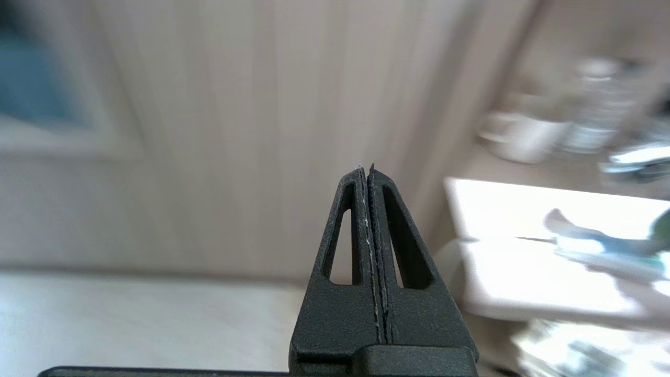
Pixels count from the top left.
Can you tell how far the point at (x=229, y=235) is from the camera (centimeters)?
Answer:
roughly 91.1cm
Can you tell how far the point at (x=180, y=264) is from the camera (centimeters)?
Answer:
roughly 100.4cm
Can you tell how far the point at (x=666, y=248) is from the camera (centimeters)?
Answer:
roughly 49.6cm
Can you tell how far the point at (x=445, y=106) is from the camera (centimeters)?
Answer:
roughly 62.9cm
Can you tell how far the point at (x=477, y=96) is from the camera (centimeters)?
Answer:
roughly 60.4cm
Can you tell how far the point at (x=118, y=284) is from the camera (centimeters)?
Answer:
roughly 103.4cm
